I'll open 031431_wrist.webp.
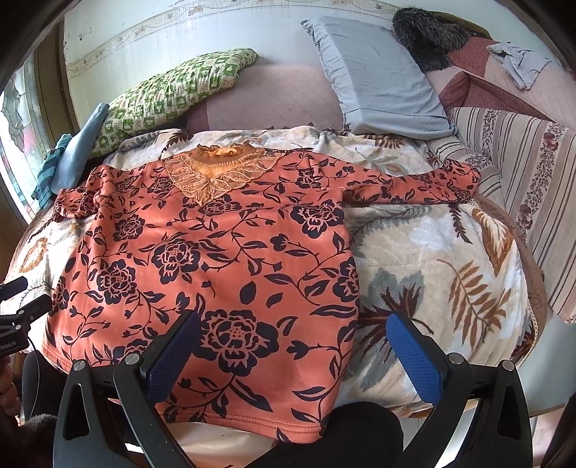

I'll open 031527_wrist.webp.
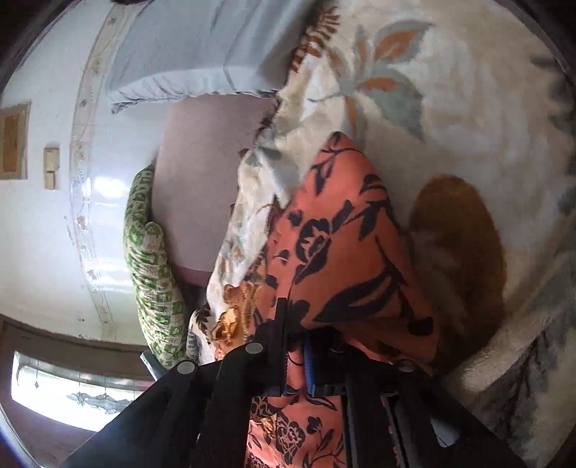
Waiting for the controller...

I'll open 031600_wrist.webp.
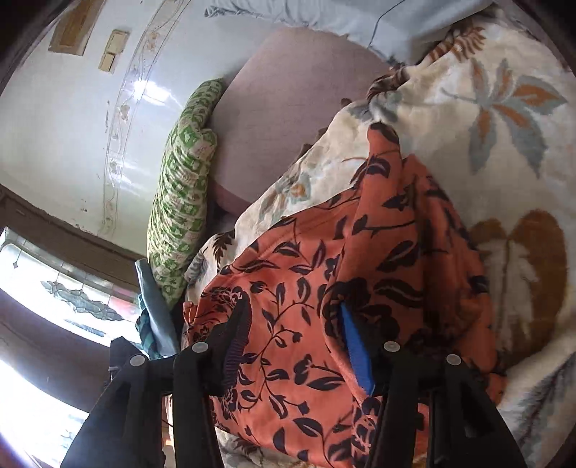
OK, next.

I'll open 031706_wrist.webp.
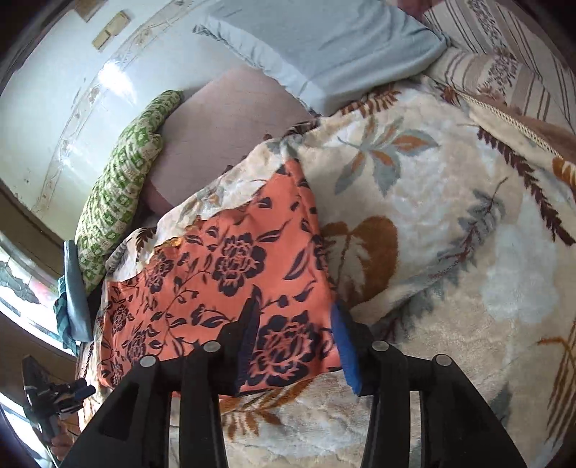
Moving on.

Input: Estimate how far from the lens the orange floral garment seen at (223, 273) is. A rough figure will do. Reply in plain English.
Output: Relative to the camera, the orange floral garment seen at (223, 273) sits at a depth of 24 centimeters.
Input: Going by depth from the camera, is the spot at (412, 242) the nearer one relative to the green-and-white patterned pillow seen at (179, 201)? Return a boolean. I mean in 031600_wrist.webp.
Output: True
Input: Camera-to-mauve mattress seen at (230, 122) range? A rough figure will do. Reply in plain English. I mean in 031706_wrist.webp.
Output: The distance between the lens and the mauve mattress seen at (230, 122) is 44 centimeters.
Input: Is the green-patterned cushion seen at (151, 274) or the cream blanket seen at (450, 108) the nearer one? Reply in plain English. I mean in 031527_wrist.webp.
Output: In the depth comparison of the green-patterned cushion seen at (151, 274) and the cream blanket seen at (450, 108), the closer one is the cream blanket.
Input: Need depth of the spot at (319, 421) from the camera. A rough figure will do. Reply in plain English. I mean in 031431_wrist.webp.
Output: Along the camera's viewing axis, the spot at (319, 421) is 15 centimeters out.
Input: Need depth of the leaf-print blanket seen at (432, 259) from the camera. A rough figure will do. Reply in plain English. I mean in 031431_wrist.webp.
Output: The estimated depth of the leaf-print blanket seen at (432, 259) from the camera is 29 centimeters.
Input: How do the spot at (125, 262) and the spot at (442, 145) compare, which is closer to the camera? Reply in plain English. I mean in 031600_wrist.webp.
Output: Comparing how far the spot at (125, 262) and the spot at (442, 145) are from the camera, the nearer is the spot at (442, 145).
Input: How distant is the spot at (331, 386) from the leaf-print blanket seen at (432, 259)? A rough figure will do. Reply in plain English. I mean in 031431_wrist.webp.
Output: distance from the leaf-print blanket seen at (432, 259) to the spot at (331, 386) is roughly 23 centimeters
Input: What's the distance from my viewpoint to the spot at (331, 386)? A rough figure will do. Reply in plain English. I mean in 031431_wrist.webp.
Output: From where the picture was taken, the spot at (331, 386) is about 17 centimeters away.
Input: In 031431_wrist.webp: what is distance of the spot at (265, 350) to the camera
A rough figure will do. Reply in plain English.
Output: The range from the camera to the spot at (265, 350) is 19 centimeters.
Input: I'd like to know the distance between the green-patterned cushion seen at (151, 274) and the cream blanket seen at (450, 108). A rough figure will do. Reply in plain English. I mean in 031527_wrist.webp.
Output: Taking depth into account, the green-patterned cushion seen at (151, 274) and the cream blanket seen at (450, 108) are 58 centimeters apart.
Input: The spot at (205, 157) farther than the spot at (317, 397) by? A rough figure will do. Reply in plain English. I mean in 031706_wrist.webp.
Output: Compared with the spot at (317, 397), the spot at (205, 157) is farther from the lens by 32 centimeters.
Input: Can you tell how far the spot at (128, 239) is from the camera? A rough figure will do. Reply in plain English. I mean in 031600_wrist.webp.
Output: The depth at the spot at (128, 239) is 107 centimeters.
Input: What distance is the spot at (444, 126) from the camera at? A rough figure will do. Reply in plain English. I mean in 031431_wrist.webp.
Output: Measured from the camera, the spot at (444, 126) is 50 centimeters away.
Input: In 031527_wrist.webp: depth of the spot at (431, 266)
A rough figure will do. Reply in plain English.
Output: Measured from the camera, the spot at (431, 266) is 11 centimeters away.
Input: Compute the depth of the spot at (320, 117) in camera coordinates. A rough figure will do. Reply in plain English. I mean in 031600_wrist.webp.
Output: Measured from the camera, the spot at (320, 117) is 35 centimeters away.
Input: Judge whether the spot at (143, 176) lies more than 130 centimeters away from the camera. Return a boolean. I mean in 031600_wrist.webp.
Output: False
